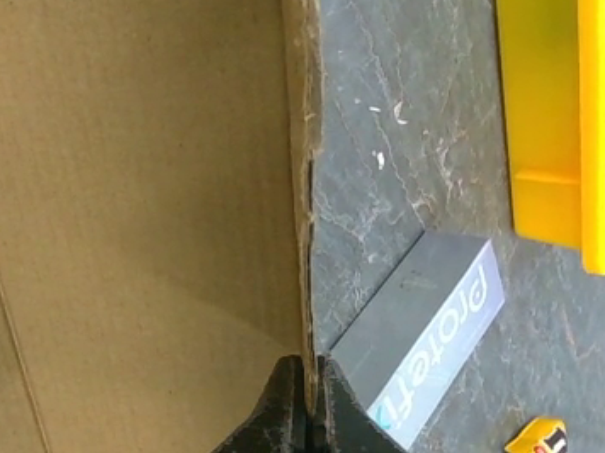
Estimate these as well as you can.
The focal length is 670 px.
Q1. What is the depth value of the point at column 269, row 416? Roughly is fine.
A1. ~106mm

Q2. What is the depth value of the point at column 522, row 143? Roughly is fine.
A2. ~384mm

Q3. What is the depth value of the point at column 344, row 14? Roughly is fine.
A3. ~278mm

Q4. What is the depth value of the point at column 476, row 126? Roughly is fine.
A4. ~369mm

